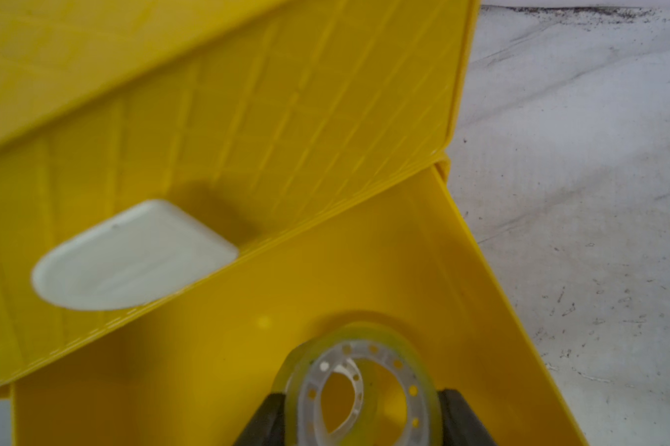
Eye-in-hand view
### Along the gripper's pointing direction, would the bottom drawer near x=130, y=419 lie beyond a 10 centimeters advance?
No.

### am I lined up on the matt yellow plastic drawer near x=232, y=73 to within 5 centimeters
No.

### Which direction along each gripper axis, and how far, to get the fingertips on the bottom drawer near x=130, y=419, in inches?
Left 4.5 inches / down 2.7 inches / forward 1.7 inches.

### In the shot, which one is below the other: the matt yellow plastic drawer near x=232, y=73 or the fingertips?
The fingertips.

